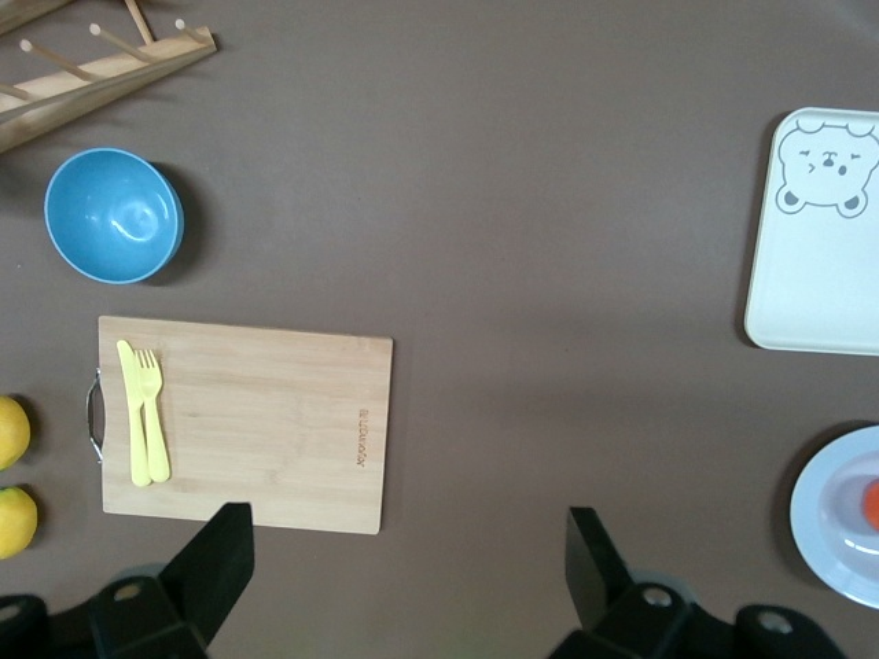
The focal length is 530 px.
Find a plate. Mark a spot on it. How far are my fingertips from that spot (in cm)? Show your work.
Where the fingertips would meet: at (410, 536), depth ≈ 16.4 cm
Plate: at (838, 542), depth ≈ 65.4 cm
Ahead = object depth − fingertip depth = 65.4 − 16.4 = 49.0 cm
Right of the fingertips ≈ 50.0 cm
Down from the fingertips ≈ 19.5 cm
Total distance = √(ahead² + right² + down²) = √(49.0² + 50.0² + 19.5²) = 72.7 cm
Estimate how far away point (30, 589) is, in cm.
65.1
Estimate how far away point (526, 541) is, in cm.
65.4
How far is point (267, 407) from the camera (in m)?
0.609
